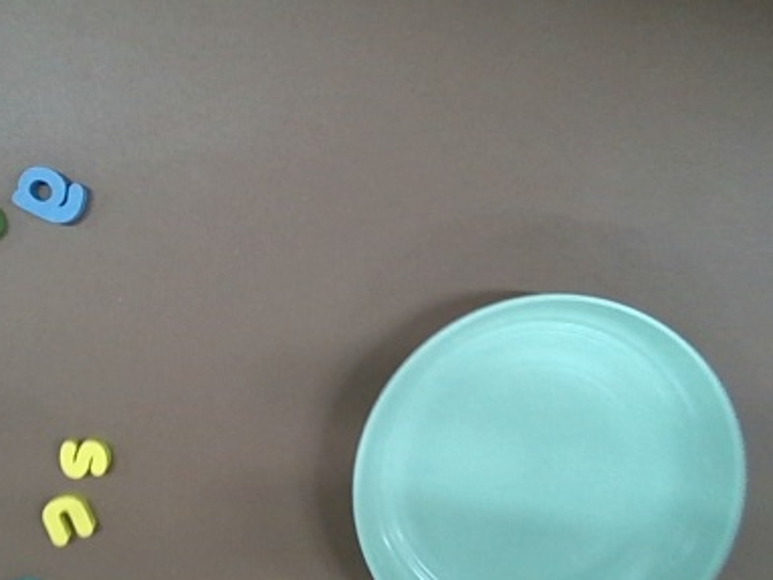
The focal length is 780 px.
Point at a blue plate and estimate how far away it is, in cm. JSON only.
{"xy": [551, 463], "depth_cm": 41.1}
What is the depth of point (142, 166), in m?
0.397
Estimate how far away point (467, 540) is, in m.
0.414
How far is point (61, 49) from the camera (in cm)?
38.9
